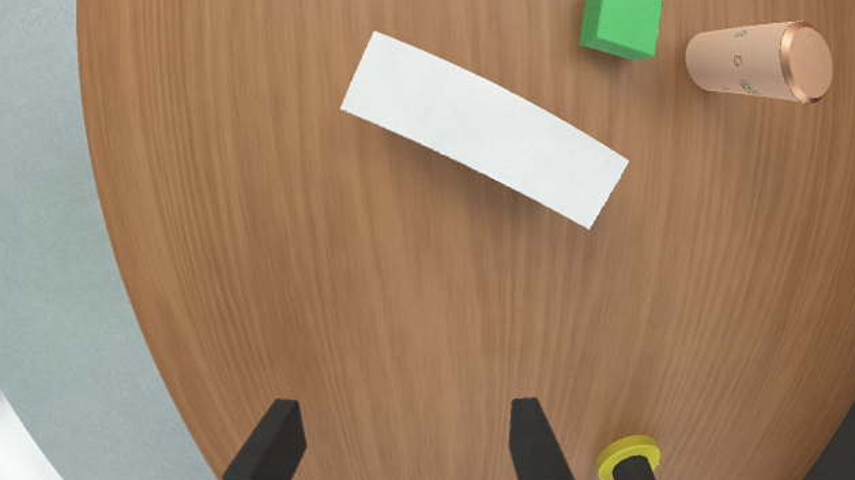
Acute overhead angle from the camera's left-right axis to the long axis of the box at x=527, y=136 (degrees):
25
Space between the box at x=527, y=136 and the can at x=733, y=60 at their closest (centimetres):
11.6
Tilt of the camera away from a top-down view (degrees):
21
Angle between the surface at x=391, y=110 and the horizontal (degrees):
0
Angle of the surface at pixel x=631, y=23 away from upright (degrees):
90
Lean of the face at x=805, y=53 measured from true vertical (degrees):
90
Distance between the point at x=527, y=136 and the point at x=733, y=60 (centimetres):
17.0
